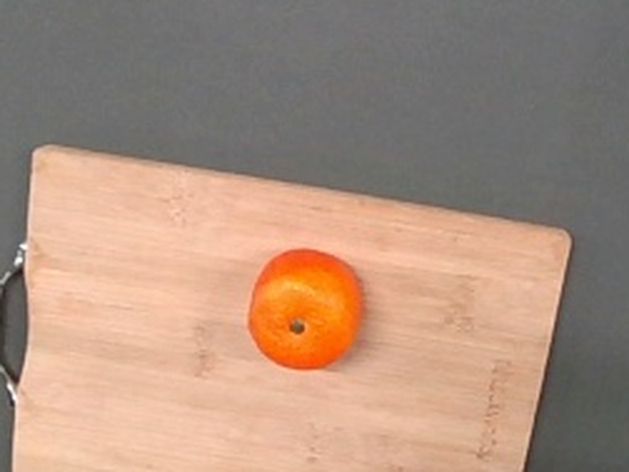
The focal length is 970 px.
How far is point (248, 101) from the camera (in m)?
0.587
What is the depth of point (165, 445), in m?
0.630
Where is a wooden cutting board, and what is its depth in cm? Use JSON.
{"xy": [156, 418], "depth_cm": 62.6}
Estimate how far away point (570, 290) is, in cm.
60.6
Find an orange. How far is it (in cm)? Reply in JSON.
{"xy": [305, 313], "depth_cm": 54.6}
